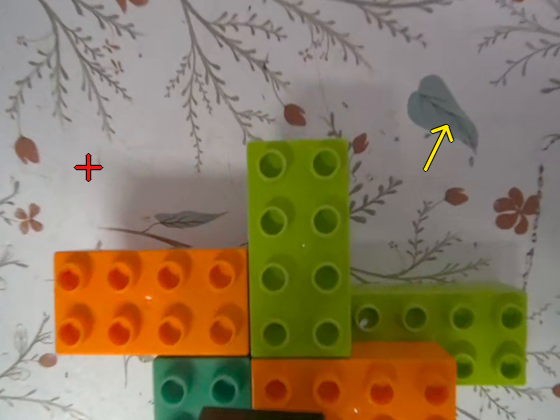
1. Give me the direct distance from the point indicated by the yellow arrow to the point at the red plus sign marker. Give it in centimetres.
approximately 14.6 centimeters
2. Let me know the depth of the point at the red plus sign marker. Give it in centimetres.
approximately 17.0 centimeters
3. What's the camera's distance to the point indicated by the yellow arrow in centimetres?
approximately 17.1 centimeters
